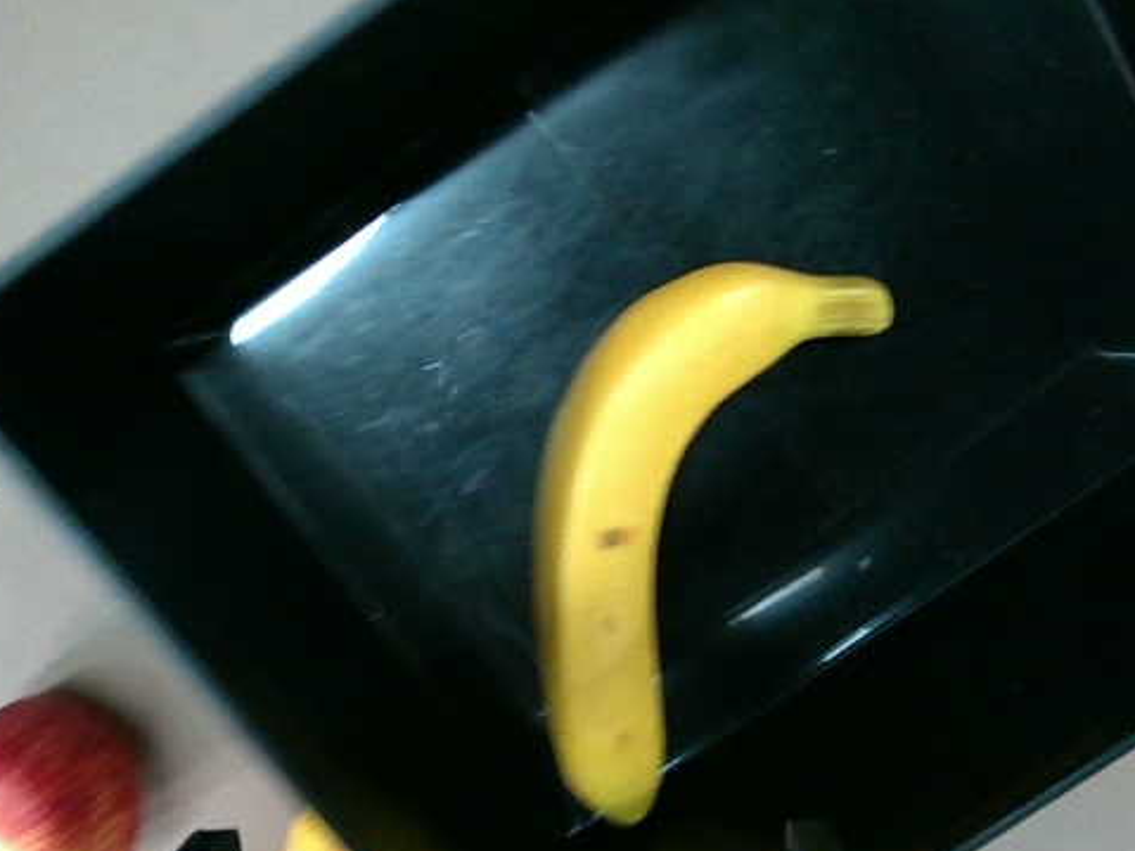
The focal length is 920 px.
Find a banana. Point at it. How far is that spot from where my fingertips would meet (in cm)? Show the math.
Where the fingertips would meet: pixel (520, 845), depth: about 16.4 cm
Banana: pixel (704, 333), depth: about 26.5 cm
Ahead = object depth - fingertip depth = 26.5 - 16.4 = 10.1 cm
Right of the fingertips: about 4.7 cm
Down from the fingertips: about -11.0 cm
Distance = sqrt(ahead^2 + right^2 + down^2) = sqrt(10.1^2 + 4.7^2 + (-11.0)^2) = 15.7 cm
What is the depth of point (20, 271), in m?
0.18
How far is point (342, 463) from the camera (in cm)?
29.4
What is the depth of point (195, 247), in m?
0.23
